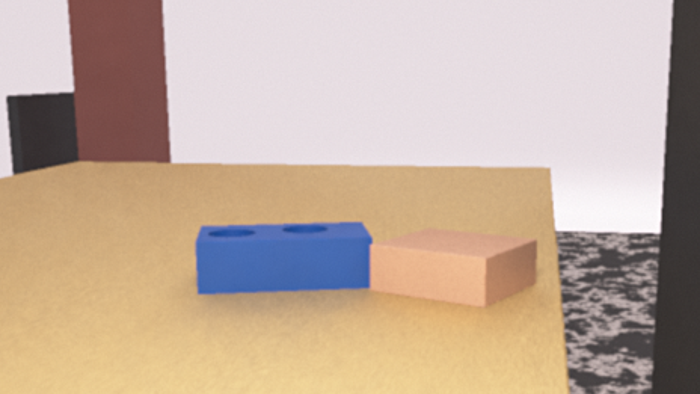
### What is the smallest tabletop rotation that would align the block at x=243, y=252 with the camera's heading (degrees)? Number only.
85

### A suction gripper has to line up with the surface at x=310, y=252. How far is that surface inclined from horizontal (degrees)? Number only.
90

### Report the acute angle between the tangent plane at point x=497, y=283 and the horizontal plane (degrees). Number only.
90

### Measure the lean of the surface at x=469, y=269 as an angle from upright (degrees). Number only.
0

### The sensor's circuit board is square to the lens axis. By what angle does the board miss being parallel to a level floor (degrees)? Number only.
82

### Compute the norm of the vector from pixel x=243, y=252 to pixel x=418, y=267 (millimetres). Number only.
168

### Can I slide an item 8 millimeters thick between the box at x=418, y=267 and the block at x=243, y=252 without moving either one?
no

